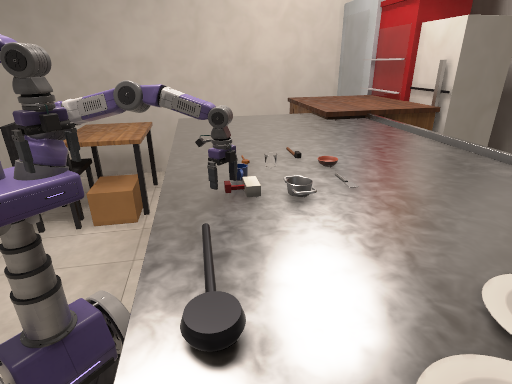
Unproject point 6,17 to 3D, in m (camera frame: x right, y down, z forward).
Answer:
(-2.636, -1.844, 3.340)

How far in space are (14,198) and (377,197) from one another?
1.14 meters

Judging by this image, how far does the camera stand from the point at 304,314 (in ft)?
1.89

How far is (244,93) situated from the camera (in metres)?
4.07

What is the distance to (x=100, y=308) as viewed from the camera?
144.3 centimetres

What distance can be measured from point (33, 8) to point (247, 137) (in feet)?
10.35

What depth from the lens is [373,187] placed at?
3.763 ft

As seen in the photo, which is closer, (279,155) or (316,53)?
(279,155)

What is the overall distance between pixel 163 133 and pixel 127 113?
481mm

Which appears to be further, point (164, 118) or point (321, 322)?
point (164, 118)

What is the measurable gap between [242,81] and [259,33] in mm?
591

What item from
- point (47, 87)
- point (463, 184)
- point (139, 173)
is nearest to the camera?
point (47, 87)

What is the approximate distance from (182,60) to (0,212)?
3.31m

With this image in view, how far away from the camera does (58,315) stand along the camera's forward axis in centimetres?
121.2

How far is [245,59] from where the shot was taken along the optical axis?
12.875 ft

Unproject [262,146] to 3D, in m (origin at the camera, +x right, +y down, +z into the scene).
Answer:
(0.035, -0.248, 1.721)

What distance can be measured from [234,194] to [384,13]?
3.10 metres

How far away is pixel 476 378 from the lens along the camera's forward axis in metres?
0.44

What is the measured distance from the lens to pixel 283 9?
3793mm

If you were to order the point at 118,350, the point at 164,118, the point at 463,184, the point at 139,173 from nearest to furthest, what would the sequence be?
the point at 463,184
the point at 118,350
the point at 139,173
the point at 164,118

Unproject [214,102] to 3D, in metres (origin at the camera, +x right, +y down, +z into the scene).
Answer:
(-0.531, -1.146, 4.048)

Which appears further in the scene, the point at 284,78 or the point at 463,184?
the point at 284,78

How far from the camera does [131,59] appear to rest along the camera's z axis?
369.7 cm
